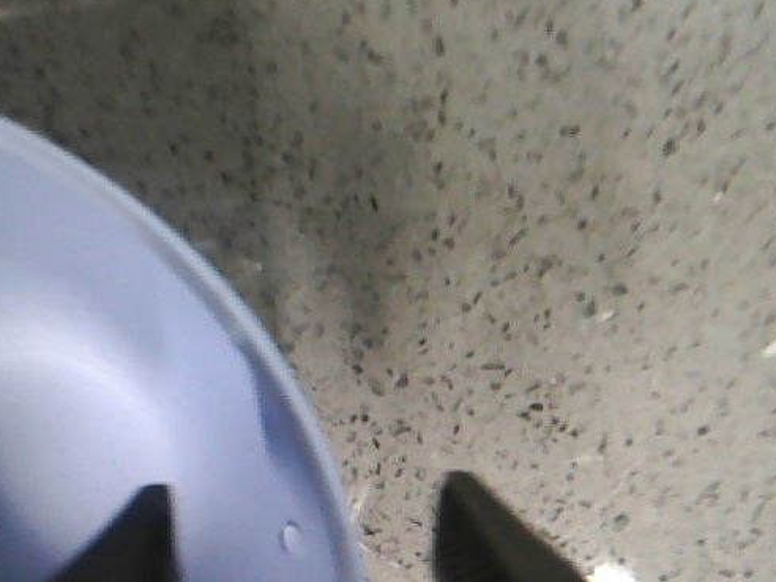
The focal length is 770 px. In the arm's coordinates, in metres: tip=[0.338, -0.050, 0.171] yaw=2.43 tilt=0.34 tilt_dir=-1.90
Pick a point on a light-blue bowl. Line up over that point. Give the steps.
Light-blue bowl: pixel (7, 437)
Where the gripper would land: (315, 535)
Offset right in the picture ≈ -0.070 m
Offset up in the picture ≈ 0.008 m
Picture right, in the arm's axes = (cos(yaw), sin(yaw)) = (cos(2.43), sin(2.43)) = (-0.757, 0.653)
Picture up, in the arm's axes = (-sin(yaw), cos(yaw)) = (-0.653, -0.757)
Move = offset right × picture right + offset up × picture up = -0.070 × (-0.757, 0.653) + 0.008 × (-0.653, -0.757) = (0.048, -0.052) m
Target = tip + move = (0.338, -0.050) + (0.048, -0.052) = (0.386, -0.102) m
Distance to move = √(0.048² + (-0.052)²) = 0.071 m
Lined up already (within 0.02 m)? 0.071 ≥ 0.02, so no
